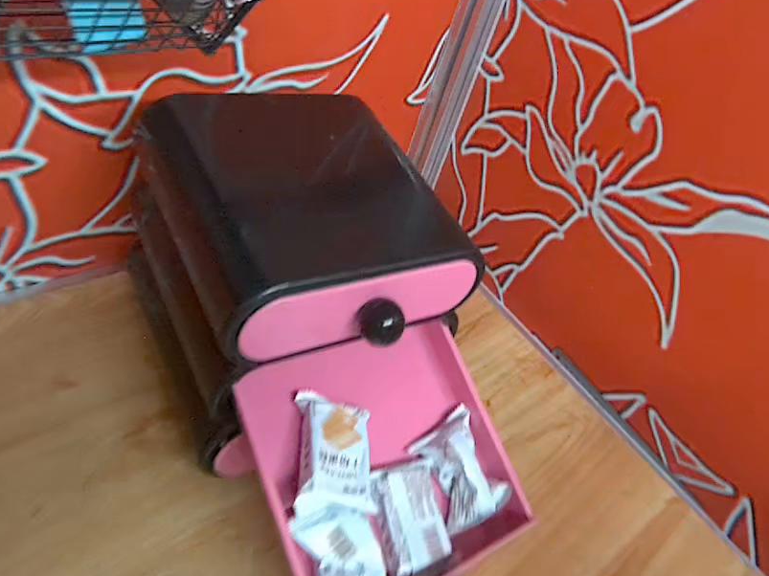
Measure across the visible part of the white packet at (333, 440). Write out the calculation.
Actual size ≈ 6.6 cm
Opposite edges: (333, 402), (333, 504)
Apparent size = 504 - 402 = 102 px
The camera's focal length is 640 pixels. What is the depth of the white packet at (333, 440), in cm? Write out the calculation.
Depth = focal length × actual size / apparent size = 640 × 6.6 / 102 = 41.4 cm
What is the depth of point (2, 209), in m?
0.491
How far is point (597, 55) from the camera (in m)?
0.648
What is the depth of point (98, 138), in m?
0.517
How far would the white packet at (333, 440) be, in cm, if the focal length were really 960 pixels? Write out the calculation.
Depth = focal length × actual size / apparent size = 960 × 6.6 / 102 = 62.1 cm
